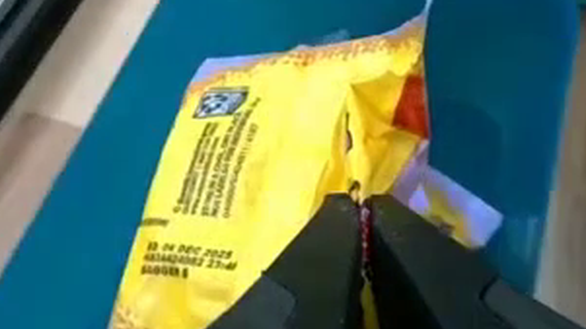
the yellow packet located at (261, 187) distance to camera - 0.123 metres
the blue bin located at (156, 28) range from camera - 0.196 metres
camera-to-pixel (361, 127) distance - 0.119 metres
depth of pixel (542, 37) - 0.193 metres
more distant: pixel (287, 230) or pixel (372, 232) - pixel (287, 230)
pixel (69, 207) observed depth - 0.176 metres
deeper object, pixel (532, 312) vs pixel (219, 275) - pixel (219, 275)
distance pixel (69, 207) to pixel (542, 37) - 0.150 metres
